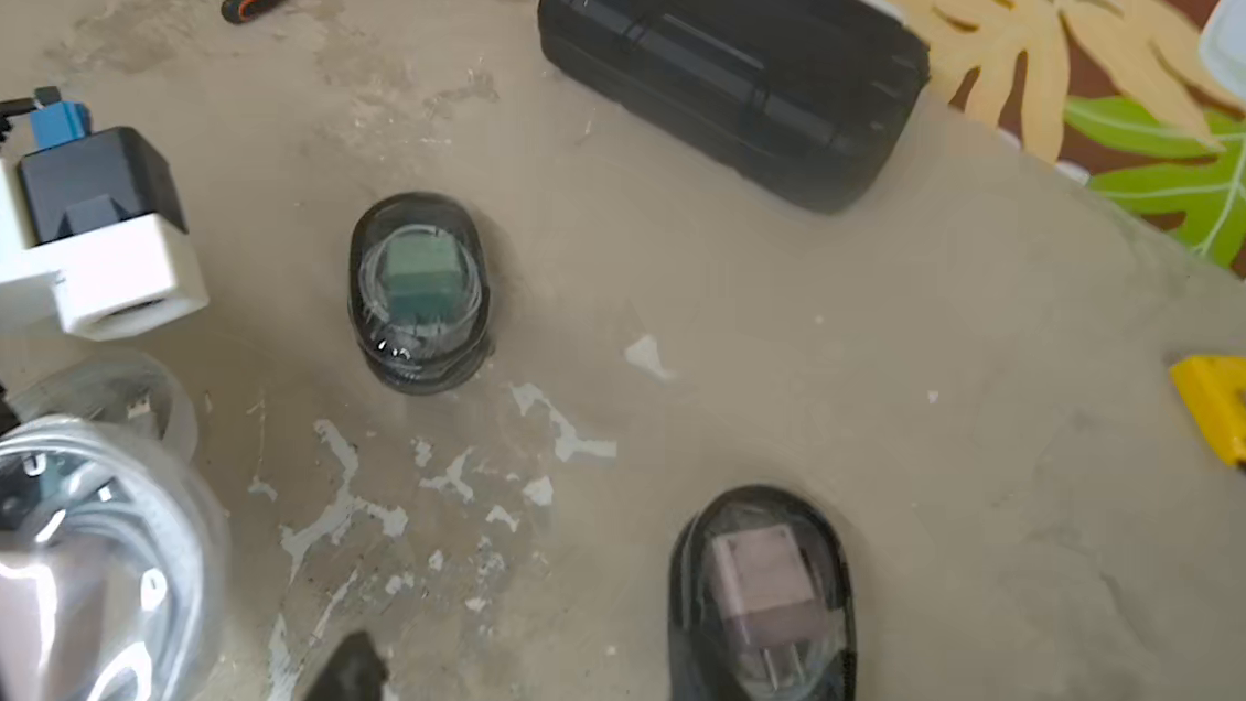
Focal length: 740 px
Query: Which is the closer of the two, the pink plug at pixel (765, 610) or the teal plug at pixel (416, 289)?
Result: The pink plug
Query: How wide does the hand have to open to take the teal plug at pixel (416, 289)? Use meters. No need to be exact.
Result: About 0.05 meters
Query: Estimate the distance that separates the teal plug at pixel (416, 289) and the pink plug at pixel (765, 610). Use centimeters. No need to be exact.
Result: About 22 centimeters
